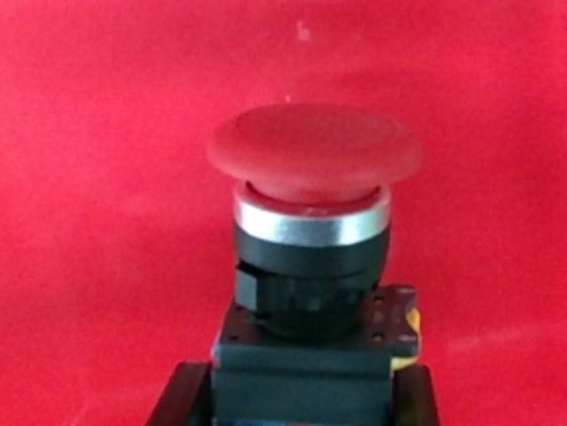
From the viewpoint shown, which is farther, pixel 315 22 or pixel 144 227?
pixel 144 227

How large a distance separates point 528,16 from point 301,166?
0.118 m

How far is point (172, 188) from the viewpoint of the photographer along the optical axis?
25.1cm

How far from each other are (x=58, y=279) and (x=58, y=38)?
0.080 metres

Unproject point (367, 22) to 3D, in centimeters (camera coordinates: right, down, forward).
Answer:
(2.5, -5.7, 22.7)

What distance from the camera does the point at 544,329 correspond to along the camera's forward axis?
261mm

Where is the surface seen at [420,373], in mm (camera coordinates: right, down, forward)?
(28, 31, 156)

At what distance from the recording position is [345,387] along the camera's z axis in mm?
143

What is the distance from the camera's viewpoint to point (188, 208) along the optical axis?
0.253m

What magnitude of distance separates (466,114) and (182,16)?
0.092 meters

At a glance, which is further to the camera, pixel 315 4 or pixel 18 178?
pixel 18 178

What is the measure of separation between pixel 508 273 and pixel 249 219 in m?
0.139

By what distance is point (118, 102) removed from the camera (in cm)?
24.1

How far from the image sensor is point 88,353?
0.899 feet

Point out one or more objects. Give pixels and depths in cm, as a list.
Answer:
- red button (309, 227): 13.8 cm

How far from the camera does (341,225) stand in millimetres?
138

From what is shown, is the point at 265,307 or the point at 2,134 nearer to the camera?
the point at 265,307

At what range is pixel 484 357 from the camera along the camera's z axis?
0.266 meters
